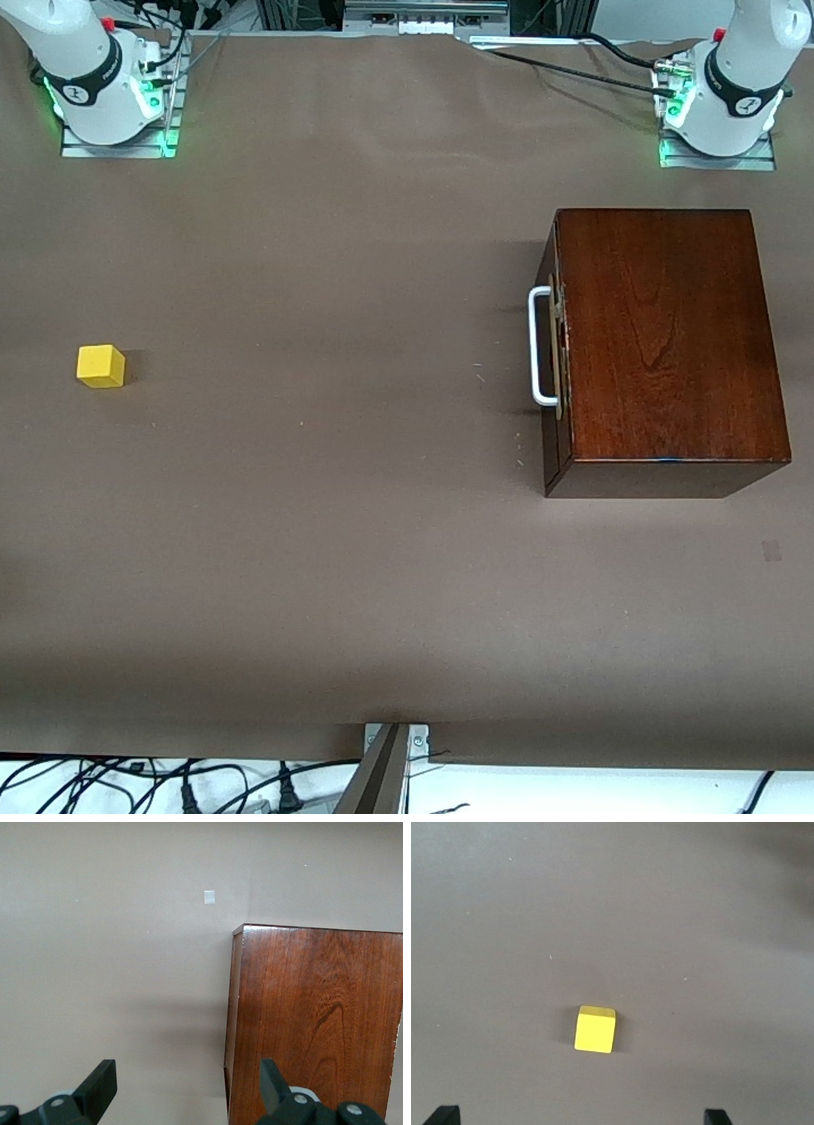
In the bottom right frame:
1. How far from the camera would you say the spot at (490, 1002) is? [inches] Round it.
Depth: 23 inches.
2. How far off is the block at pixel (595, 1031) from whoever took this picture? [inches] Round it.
Depth: 21 inches.
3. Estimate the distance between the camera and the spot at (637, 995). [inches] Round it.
The depth is 23 inches.
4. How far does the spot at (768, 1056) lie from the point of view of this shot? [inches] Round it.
I'd say 23 inches.
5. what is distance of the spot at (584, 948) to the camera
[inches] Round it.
I'd say 23 inches.
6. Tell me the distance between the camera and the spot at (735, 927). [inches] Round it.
Its depth is about 22 inches.
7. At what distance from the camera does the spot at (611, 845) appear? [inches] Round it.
22 inches.
